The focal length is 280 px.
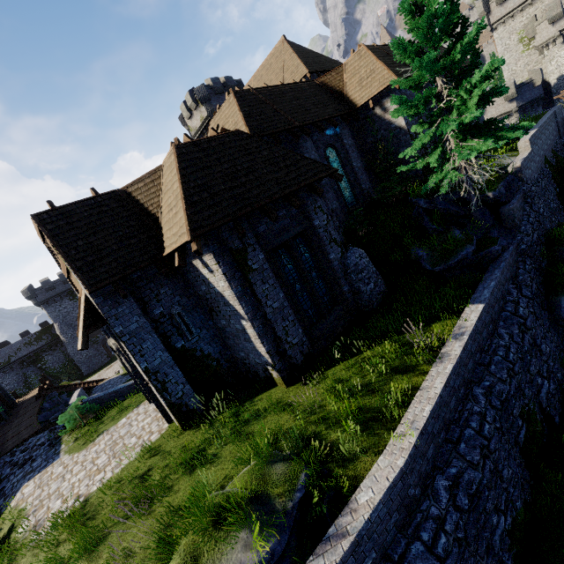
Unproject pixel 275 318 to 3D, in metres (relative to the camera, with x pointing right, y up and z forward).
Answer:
(-0.22, -1.23, 9.48)

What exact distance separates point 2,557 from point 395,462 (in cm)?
1344

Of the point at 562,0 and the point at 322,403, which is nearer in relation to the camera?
the point at 322,403

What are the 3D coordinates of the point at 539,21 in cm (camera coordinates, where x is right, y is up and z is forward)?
(3345, 3379, 3659)

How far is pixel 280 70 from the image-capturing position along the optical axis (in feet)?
92.5

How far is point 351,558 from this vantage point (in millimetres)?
4891

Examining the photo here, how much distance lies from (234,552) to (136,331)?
696 centimetres

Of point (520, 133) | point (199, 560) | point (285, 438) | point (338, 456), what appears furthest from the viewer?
point (520, 133)

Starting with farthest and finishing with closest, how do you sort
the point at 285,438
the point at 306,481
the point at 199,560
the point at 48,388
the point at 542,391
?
the point at 48,388 > the point at 542,391 > the point at 285,438 > the point at 306,481 > the point at 199,560

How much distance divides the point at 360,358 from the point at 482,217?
28.6ft

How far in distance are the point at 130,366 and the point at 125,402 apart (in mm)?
6854

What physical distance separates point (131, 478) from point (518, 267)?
53.6 feet

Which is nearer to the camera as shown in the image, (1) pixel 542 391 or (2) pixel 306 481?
(2) pixel 306 481

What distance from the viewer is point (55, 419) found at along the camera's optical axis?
19781 mm

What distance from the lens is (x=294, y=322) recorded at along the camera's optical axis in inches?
392

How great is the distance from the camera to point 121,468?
10109 millimetres

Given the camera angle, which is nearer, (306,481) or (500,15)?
(306,481)

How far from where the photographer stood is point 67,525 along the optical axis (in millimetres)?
8195

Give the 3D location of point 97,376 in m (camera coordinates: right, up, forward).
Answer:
(-27.64, -14.18, 42.22)

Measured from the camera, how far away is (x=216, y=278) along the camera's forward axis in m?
9.19

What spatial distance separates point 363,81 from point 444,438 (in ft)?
63.1

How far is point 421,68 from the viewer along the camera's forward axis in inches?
399

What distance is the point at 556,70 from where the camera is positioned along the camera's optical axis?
3784 cm
